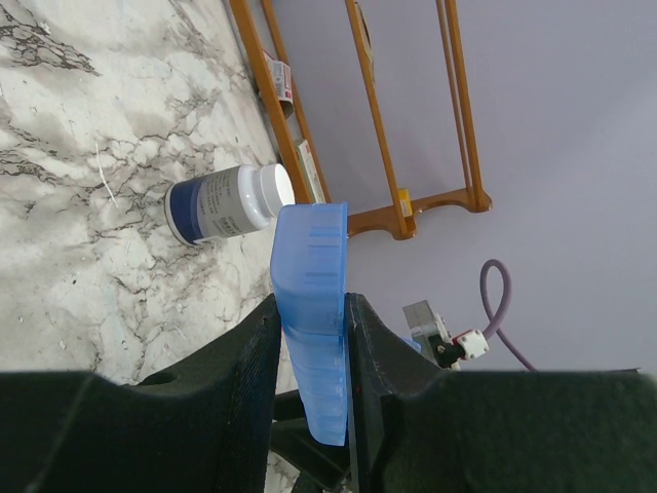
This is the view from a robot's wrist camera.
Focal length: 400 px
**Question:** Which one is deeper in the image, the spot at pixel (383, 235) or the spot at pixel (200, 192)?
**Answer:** The spot at pixel (383, 235).

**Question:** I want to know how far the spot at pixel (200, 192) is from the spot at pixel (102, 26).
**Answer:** 0.127 meters.

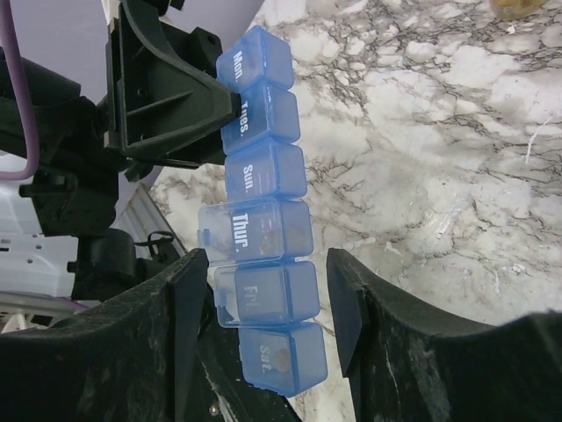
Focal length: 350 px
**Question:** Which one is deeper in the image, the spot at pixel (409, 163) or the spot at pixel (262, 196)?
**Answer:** The spot at pixel (409, 163).

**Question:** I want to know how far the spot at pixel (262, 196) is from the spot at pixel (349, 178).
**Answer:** 0.225 meters.

